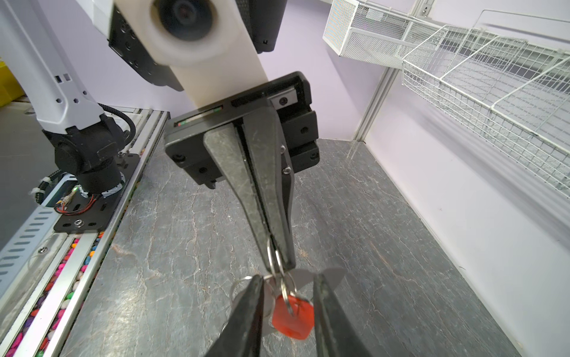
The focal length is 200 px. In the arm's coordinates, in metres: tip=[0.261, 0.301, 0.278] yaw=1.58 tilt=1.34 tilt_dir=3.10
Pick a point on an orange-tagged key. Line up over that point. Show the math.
Orange-tagged key: pixel (303, 311)
Going straight down, the gripper lands at: (284, 287)
Gap right in the image ≈ 0.010 m
Gap up in the image ≈ -0.007 m
Image right, in the arm's axes = (cos(yaw), sin(yaw)) = (cos(1.58), sin(1.58)) = (-0.009, 1.000)
Image up, in the arm's axes = (-sin(yaw), cos(yaw)) = (-1.000, -0.009)
Move = gap right × image right + gap up × image up = 0.010 × (-0.009, 1.000) + (-0.007) × (-1.000, -0.009) = (0.007, 0.010) m
New position = tip + move = (0.261, 0.301) + (0.007, 0.010) = (0.268, 0.311) m
Distance to move = √(0.007² + 0.010²) = 0.012 m
Lined up to begin with (within 0.02 m)? 0.012 < 0.02, so yes
